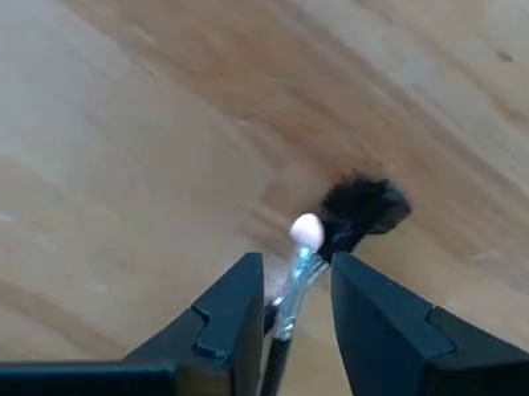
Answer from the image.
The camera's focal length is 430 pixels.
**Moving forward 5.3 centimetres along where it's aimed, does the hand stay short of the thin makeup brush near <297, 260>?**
No

